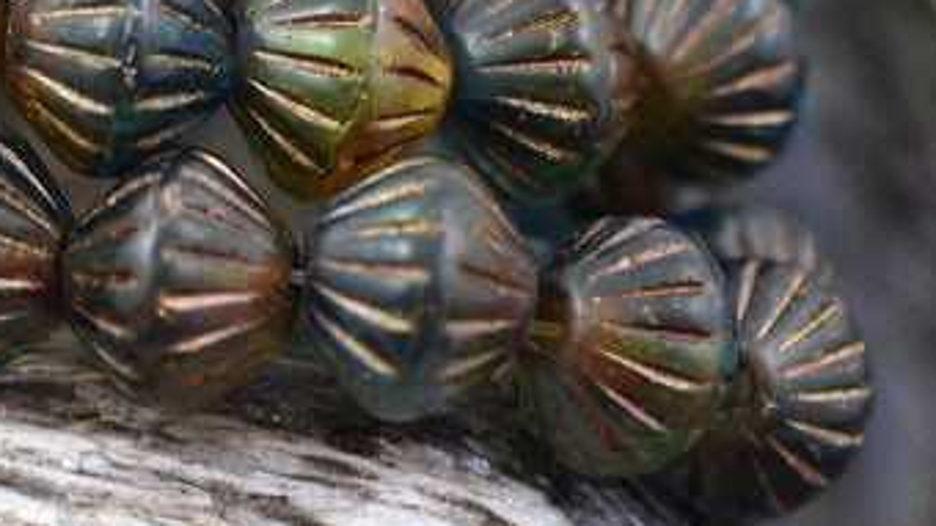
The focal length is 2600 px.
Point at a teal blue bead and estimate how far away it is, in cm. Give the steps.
Location: (417, 287)
Edges: (392, 419), (439, 161)
Apparent size = sqrt((439 - 392)**2 + (419 - 161)**2) = 262 px
Real size ~ 1.1 cm
Distance = focal length * real size / apparent size = 2600 * 1.1 / 262 = 10.9 cm
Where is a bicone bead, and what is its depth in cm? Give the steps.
Location: (180, 282)
Edges: (169, 411), (191, 150)
Apparent size = sqrt((191 - 169)**2 + (411 - 150)**2) = 262 px
Real size ~ 1.1 cm
Distance = focal length * real size / apparent size = 2600 * 1.1 / 262 = 10.9 cm
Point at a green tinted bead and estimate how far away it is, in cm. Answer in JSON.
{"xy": [337, 70], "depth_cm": 11.2}
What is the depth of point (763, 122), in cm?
12.3
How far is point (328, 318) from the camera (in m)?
0.108
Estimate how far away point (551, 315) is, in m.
0.111
